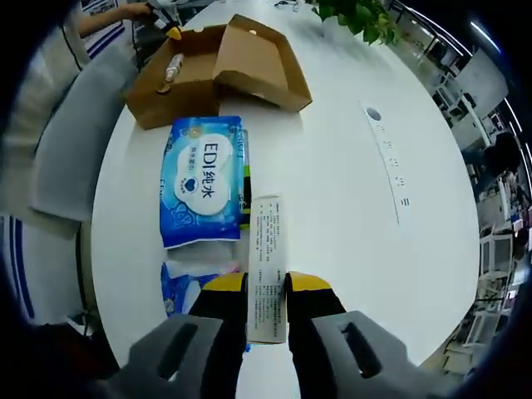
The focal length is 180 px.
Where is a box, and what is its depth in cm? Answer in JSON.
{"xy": [253, 62], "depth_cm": 26.0}
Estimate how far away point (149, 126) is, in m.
0.252
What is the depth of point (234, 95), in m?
0.294
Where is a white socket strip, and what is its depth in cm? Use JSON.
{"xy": [386, 158], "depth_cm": 28.5}
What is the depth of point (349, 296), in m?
0.207
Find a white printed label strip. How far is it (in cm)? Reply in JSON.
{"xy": [267, 250], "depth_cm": 12.4}
